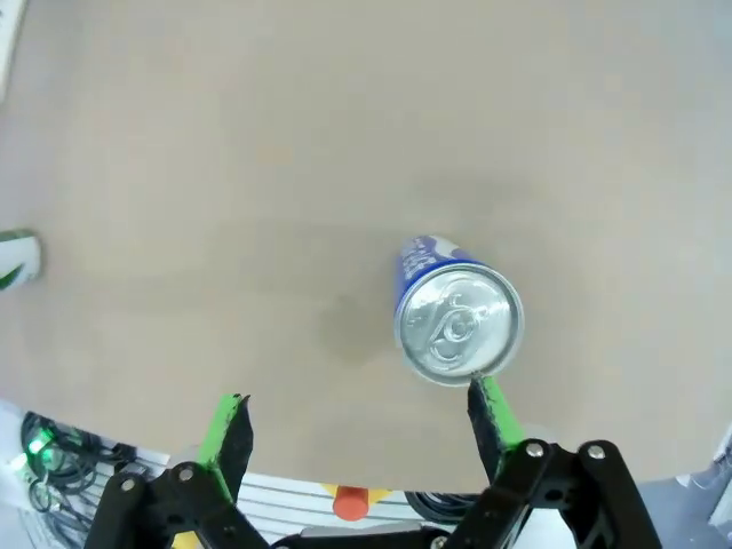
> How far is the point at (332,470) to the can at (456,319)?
About 23.3 centimeters.
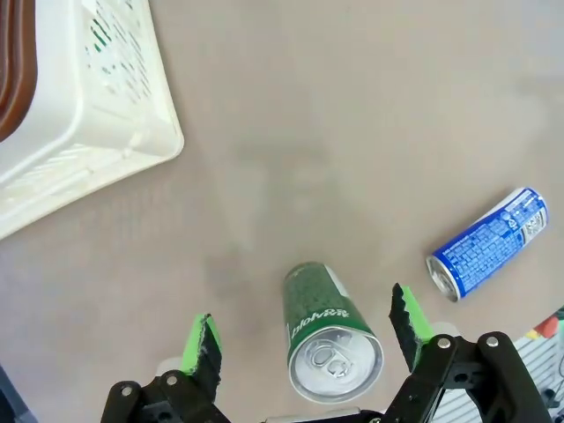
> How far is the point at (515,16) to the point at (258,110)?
About 34.5 centimeters.
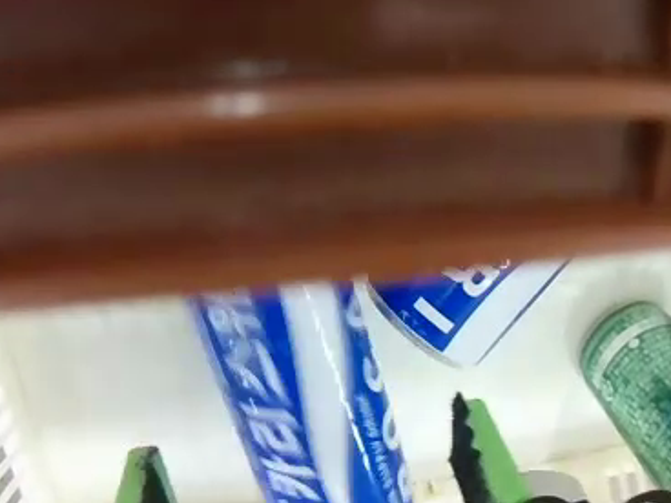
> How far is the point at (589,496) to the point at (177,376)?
About 21.3 centimeters.
